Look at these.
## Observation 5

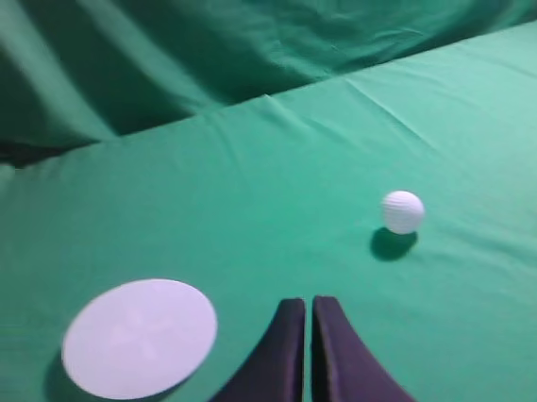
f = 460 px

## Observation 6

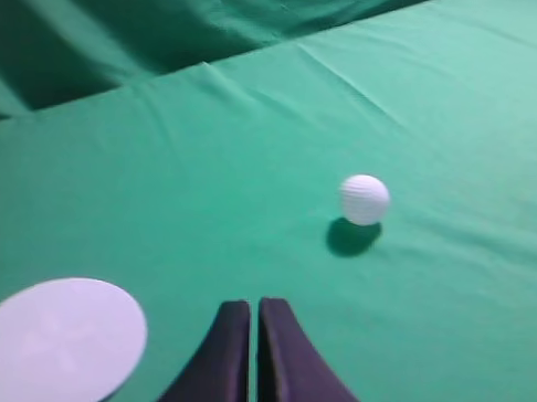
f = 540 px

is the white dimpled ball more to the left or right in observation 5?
right
